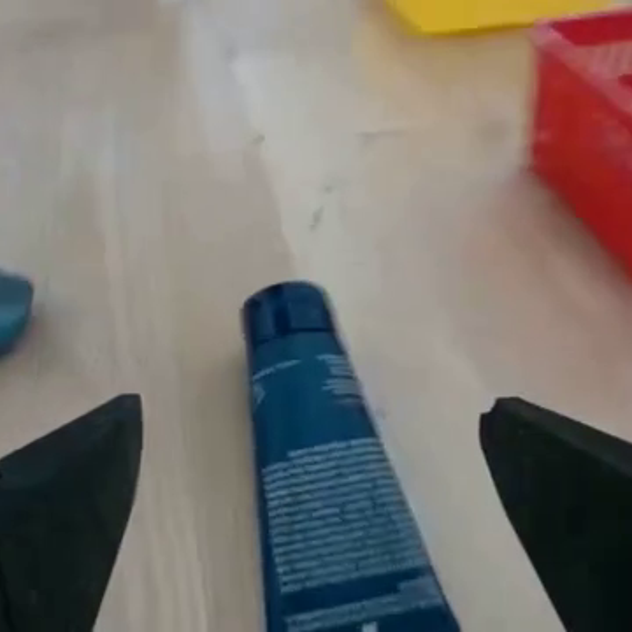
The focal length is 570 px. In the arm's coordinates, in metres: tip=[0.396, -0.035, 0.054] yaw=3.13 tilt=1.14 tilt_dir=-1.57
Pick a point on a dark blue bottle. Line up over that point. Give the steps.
Dark blue bottle: at (351, 581)
Spot straight below the gripper: (304, 511)
Offset right in the image ≈ 0.009 m
Offset up in the image ≈ -0.016 m
Image right, in the arm's axes = (cos(yaw), sin(yaw)) = (cos(3.13), sin(3.13)) = (-1.000, 0.012)
Image up, in the arm's axes = (-sin(yaw), cos(yaw)) = (-0.012, -1.000)
Move = offset right · image right + offset up · image up = 0.009 · (-1.000, 0.012) + (-0.016) · (-0.012, -1.000) = (-0.009, 0.016) m
Goal = tip + move = (0.396, -0.035) + (-0.009, 0.016) = (0.387, -0.019) m
Length of the move = √((-0.009)² + 0.016²) = 0.018 m
Lined up already (within 0.02 m)? 0.018 < 0.02, so yes
